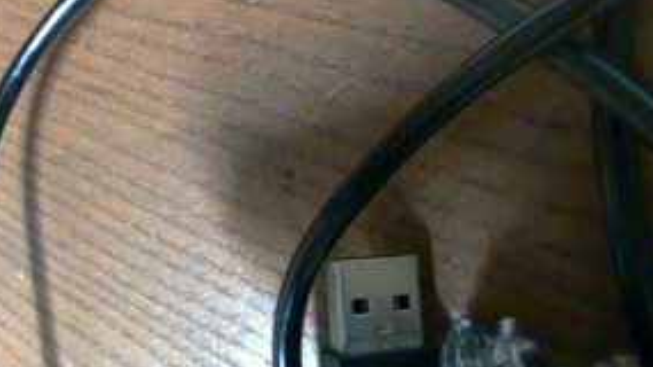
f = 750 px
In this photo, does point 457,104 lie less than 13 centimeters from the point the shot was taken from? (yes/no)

Yes.

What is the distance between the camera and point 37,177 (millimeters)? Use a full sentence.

The camera is separated from point 37,177 by 144 millimeters.

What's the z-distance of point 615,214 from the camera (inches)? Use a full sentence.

Point 615,214 is at a depth of 4 inches.

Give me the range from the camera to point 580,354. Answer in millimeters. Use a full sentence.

Point 580,354 sits 102 millimeters from the camera.

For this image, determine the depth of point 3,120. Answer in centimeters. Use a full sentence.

Measured from the camera, point 3,120 is 14 centimeters away.

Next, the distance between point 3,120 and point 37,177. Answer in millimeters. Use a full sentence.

The segment joining point 3,120 and point 37,177 has a length of 14 millimeters.

